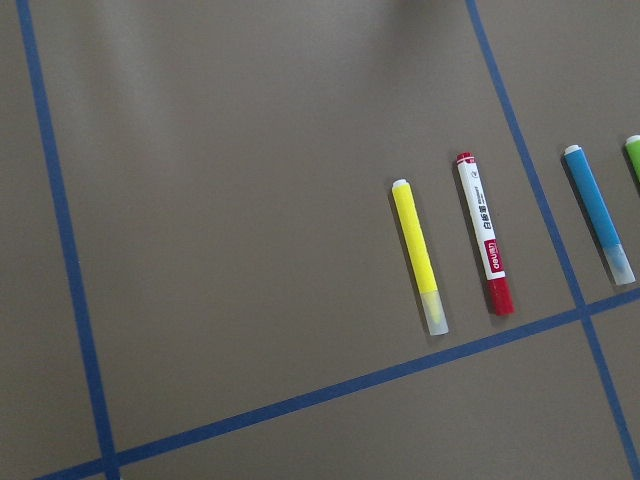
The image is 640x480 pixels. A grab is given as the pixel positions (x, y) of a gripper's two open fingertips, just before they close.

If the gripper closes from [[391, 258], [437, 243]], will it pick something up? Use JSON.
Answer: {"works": true}

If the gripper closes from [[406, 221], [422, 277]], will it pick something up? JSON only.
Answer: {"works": false, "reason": "too_narrow"}

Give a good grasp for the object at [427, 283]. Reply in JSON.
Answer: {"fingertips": [[397, 261], [435, 252]]}

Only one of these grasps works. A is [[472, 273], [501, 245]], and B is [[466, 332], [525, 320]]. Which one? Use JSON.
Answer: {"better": "A", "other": "misses"}

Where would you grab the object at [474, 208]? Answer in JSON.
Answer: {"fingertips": [[461, 237], [498, 229]]}

